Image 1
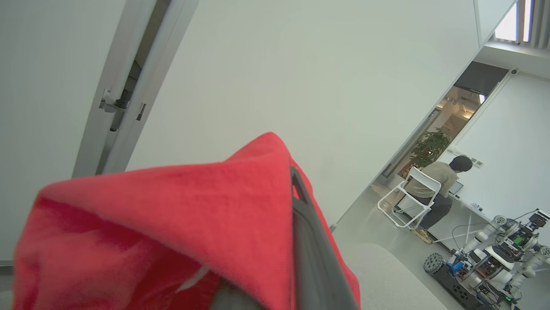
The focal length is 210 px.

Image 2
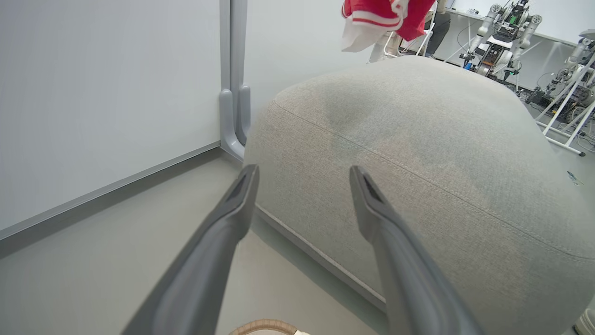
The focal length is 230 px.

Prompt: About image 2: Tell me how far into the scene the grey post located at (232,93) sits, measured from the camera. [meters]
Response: Depth: 0.7 m.

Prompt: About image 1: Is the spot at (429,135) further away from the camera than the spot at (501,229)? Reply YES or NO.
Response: YES

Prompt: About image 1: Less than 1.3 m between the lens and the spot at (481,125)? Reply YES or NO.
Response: NO

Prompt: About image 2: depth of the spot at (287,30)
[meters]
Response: Depth: 0.7 m.

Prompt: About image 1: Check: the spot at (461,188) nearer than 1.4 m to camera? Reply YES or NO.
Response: NO

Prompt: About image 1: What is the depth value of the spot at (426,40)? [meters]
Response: Maybe 0.7 m.

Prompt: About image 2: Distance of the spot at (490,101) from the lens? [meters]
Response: I'd say 0.5 m.

